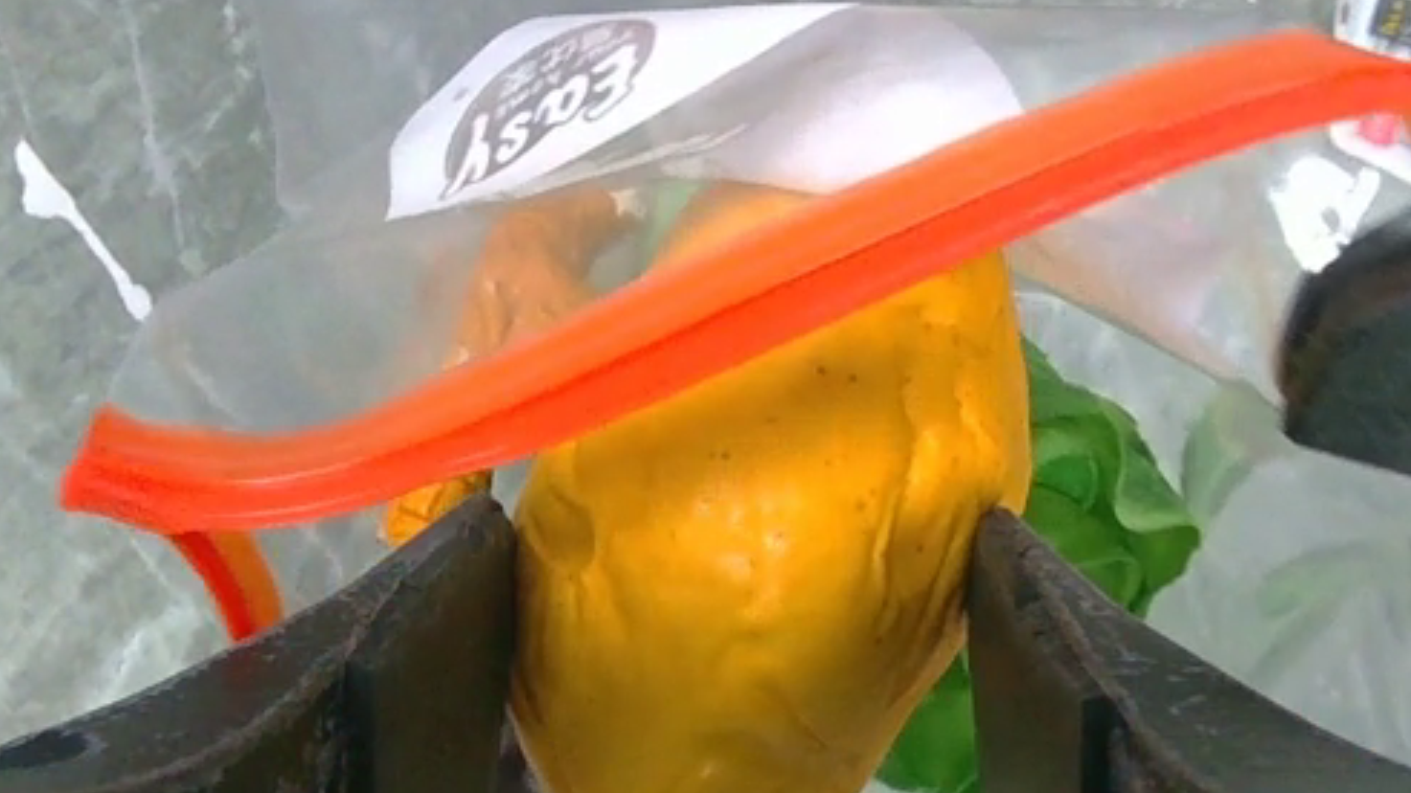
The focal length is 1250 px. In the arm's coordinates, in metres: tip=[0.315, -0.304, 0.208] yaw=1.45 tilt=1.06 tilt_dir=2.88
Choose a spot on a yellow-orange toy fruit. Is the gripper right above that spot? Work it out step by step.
Yellow-orange toy fruit: at (780, 521)
Where the gripper would land: (748, 526)
Offset right in the picture ≈ -0.002 m
Offset up in the picture ≈ 0.000 m
Picture right, in the arm's axes = (cos(yaw), sin(yaw)) = (cos(1.45), sin(1.45)) = (0.121, 0.993)
Picture up, in the arm's axes = (-sin(yaw), cos(yaw)) = (-0.993, 0.121)
Move = offset right × picture right + offset up × picture up = -0.002 × (0.121, 0.993) + 0.000 × (-0.993, 0.121) = (0.000, -0.002) m
Target = tip + move = (0.315, -0.304) + (0.000, -0.002) = (0.315, -0.306) m
Distance to move = √(0.000² + (-0.002)²) = 0.002 m
Lined up (within 0.02 m)? 0.002 < 0.02, so yes
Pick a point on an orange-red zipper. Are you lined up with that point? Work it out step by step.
Orange-red zipper: at (817, 274)
Where the gripper would land: (748, 526)
Offset right in the picture ≈ -0.005 m, ignoring height (the point only appears right of the landing spot because of the viewpoint)
Offset up in the picture ≈ 0.019 m
Picture right, in the arm's axes = (cos(yaw), sin(yaw)) = (cos(1.45), sin(1.45)) = (0.121, 0.993)
Picture up, in the arm's axes = (-sin(yaw), cos(yaw)) = (-0.993, 0.121)
Move = offset right × picture right + offset up × picture up = -0.005 × (0.121, 0.993) + 0.019 × (-0.993, 0.121) = (-0.019, -0.003) m
Target = tip + move = (0.315, -0.304) + (-0.019, -0.003) = (0.296, -0.307) m
Distance to move = √((-0.019)² + (-0.003)²) = 0.019 m
Lined up (within 0.02 m)? 0.019 < 0.02, so yes
